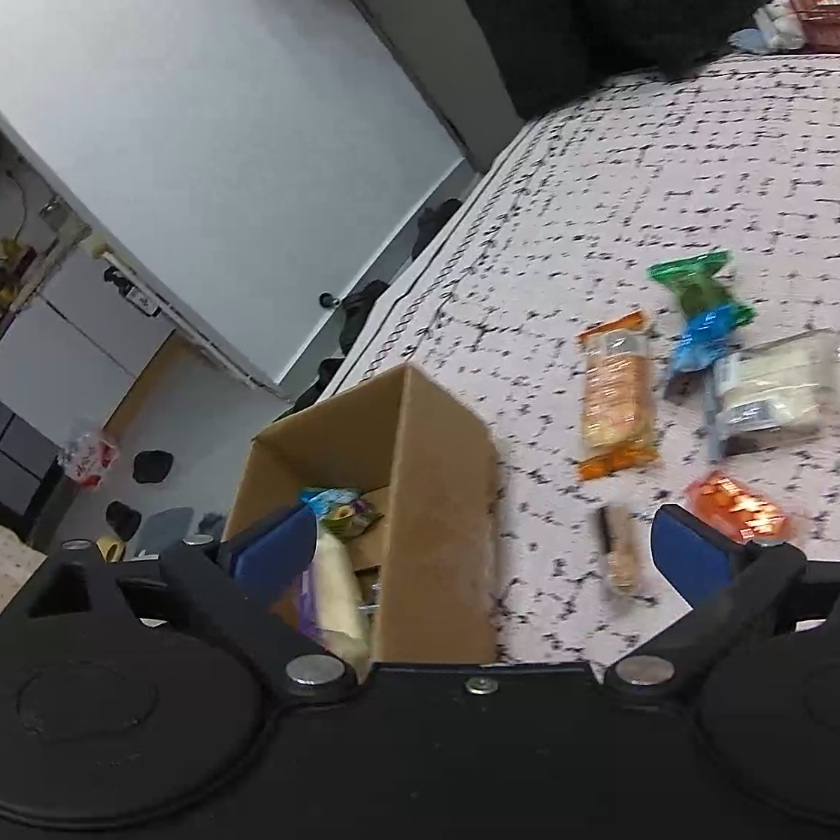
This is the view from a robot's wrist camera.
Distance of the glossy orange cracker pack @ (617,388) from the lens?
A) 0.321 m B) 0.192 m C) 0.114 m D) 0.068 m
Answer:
A
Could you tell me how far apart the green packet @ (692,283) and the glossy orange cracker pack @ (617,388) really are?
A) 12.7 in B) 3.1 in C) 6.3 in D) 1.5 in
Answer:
B
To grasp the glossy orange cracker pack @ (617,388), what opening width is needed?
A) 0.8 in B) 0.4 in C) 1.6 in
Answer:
C
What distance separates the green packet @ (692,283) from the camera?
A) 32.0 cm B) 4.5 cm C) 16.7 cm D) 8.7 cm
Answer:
A
